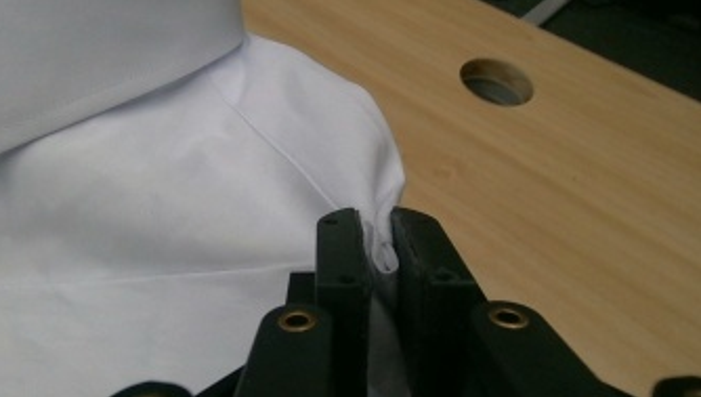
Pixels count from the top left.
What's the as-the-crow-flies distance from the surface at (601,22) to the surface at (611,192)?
1.829m

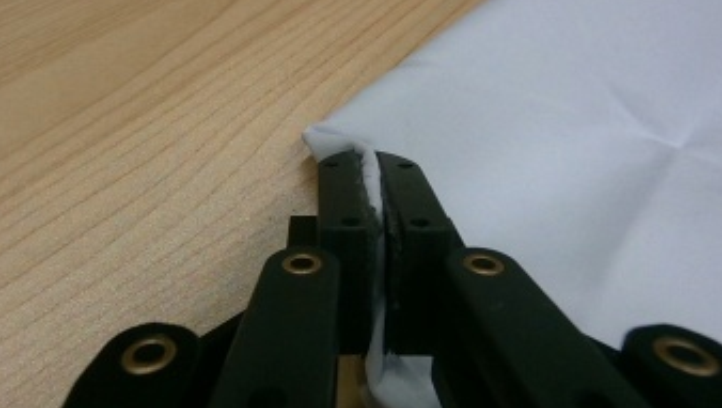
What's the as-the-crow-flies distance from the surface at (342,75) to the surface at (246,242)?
0.059m

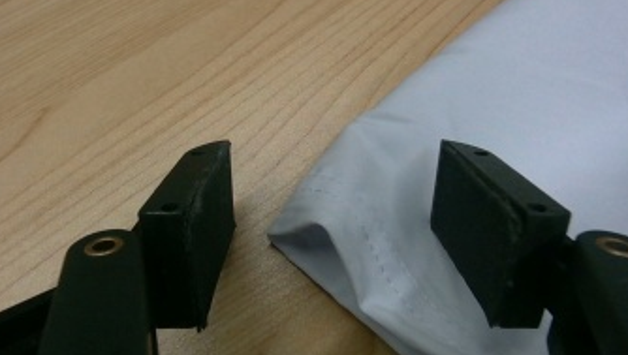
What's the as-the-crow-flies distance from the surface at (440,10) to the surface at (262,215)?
0.102m

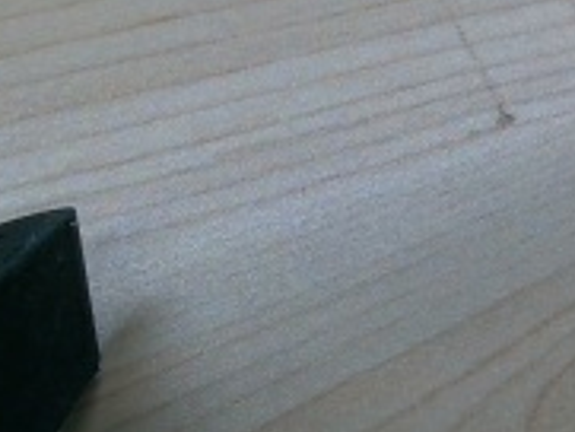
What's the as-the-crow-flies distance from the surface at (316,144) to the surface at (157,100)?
0.028m

